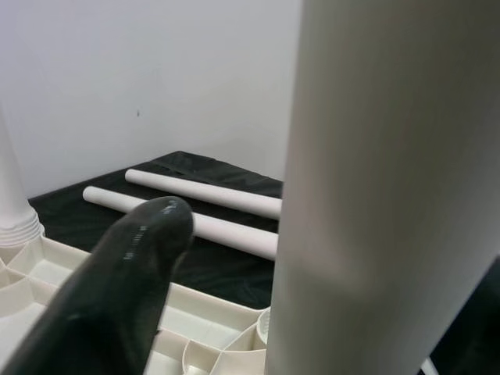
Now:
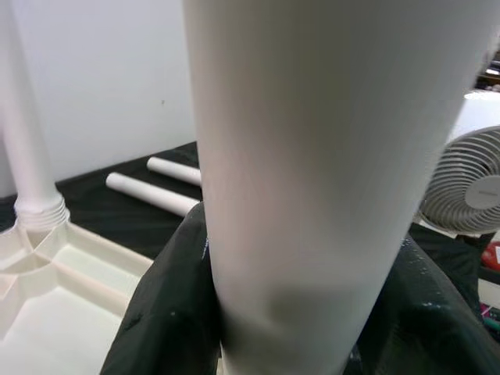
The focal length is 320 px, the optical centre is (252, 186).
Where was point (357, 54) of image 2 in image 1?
out of view
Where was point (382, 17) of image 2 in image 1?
out of view
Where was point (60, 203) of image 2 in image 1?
[33, 218]
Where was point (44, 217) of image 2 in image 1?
[16, 233]
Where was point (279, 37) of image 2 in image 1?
out of view
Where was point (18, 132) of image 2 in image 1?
out of view
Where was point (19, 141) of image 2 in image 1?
out of view
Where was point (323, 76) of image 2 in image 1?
out of view
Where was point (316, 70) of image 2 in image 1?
out of view
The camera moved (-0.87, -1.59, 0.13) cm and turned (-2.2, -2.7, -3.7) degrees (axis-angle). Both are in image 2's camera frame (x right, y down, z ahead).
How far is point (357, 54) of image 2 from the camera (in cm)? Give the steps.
In image 1: out of view, so can't triangulate
Depth by eye ≈ 4.2 cm
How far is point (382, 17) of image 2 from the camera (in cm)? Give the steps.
In image 1: out of view, so can't triangulate
Depth by eye ≈ 3.9 cm
